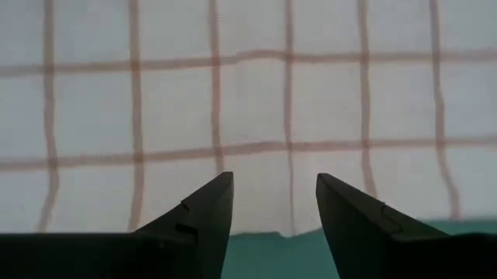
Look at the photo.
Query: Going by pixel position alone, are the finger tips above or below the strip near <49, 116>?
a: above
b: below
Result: b
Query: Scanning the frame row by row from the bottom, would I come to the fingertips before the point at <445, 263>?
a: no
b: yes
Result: a
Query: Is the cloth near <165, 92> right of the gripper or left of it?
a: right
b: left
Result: b
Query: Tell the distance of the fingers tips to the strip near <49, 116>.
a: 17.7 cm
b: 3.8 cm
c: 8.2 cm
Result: a
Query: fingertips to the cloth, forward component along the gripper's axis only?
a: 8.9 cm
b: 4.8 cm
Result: a
